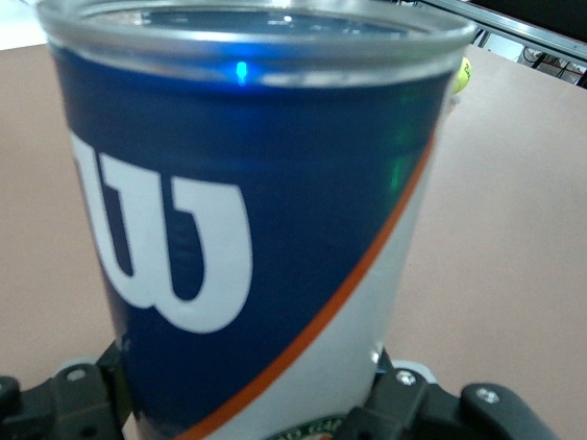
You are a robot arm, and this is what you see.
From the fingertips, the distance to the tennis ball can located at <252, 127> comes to 5 inches.
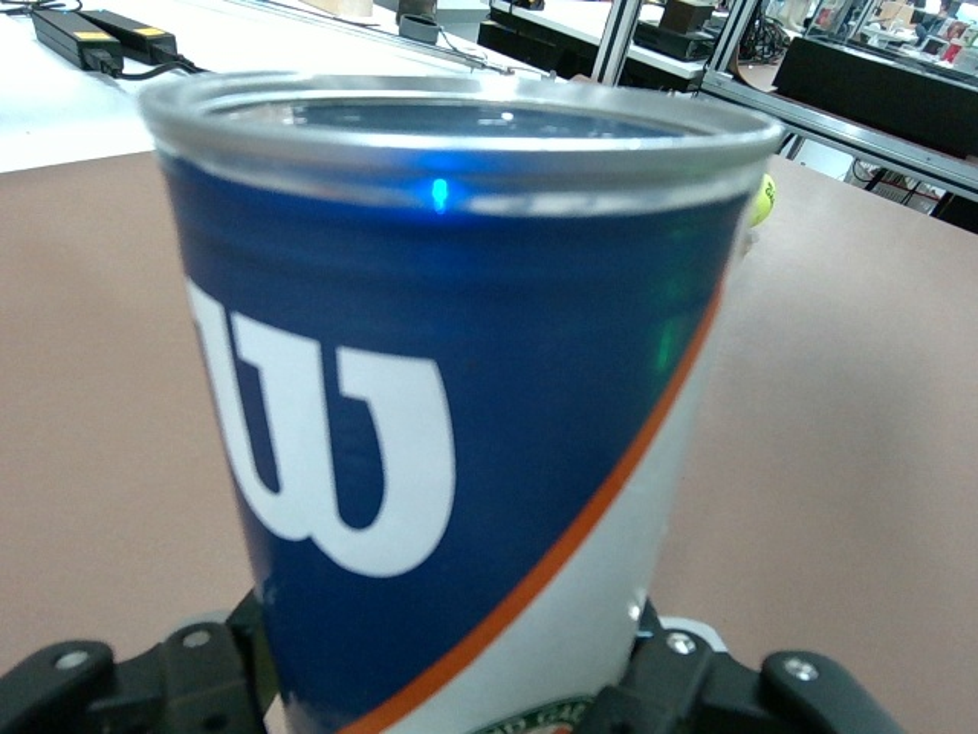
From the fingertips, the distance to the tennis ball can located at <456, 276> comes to 5 inches.
